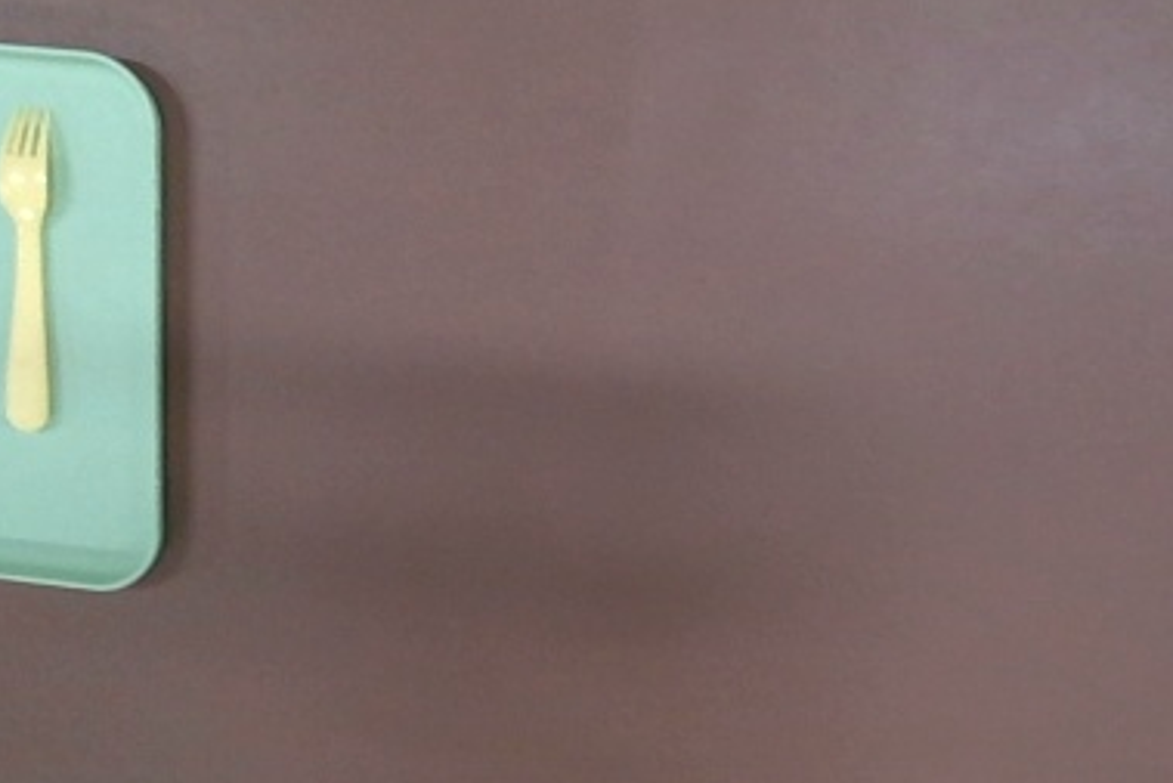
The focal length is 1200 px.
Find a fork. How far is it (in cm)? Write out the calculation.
Position in the image: (26, 147)
Edges: (21, 109), (24, 431)
Size in pixels = √((24 - 21)² + (431 - 109)²) = 322 px
Physical size ≈ 15.8 cm
Distance = focal length × physical size / size in pixels = 1200 × 15.8 / 322 = 58.9 cm
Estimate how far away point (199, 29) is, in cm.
56.0
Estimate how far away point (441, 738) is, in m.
0.622
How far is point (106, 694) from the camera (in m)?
0.636
